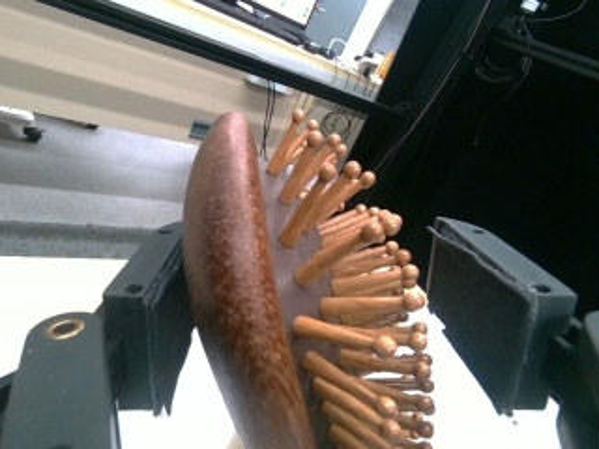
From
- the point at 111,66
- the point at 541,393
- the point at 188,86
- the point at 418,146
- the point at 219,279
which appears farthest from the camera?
the point at 418,146

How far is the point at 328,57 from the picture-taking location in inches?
60.27

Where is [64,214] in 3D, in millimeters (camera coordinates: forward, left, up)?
(1296, 781, 34)

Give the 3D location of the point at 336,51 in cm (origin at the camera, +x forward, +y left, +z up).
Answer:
(162.3, -14.2, 68.9)

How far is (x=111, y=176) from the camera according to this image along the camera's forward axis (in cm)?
159.5

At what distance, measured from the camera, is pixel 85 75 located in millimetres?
1101

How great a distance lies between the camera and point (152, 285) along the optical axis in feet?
0.23

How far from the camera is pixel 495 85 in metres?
1.29

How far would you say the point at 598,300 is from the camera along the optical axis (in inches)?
42.41

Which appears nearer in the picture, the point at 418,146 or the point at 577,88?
the point at 577,88

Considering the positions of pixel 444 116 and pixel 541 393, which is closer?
pixel 541 393

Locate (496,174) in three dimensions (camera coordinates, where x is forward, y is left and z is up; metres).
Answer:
(1.308, -0.615, 0.156)

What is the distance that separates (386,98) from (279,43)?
39.3 centimetres

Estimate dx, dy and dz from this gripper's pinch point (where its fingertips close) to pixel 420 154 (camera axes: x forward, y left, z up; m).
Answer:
(1.257, -0.394, 0.240)

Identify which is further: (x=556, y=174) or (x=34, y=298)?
(x=556, y=174)

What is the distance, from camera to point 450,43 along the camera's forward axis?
1.23 metres

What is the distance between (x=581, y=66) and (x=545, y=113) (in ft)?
0.53

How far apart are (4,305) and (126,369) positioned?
26.3cm

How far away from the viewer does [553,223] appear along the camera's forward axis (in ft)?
3.84

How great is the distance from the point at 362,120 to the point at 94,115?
96.6 cm

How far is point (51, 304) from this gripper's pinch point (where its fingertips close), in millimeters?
252

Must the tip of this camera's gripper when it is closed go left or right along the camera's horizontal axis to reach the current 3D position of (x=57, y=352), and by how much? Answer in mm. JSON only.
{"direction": "left", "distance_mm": 38}

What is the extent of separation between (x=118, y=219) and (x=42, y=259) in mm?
1164

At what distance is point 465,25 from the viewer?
119.9 centimetres

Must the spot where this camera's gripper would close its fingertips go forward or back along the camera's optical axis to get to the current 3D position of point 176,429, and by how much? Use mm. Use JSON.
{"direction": "forward", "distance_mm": 124}

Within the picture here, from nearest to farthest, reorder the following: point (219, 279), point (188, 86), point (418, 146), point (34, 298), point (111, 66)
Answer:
point (219, 279) < point (34, 298) < point (111, 66) < point (188, 86) < point (418, 146)

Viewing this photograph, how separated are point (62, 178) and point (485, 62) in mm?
1488
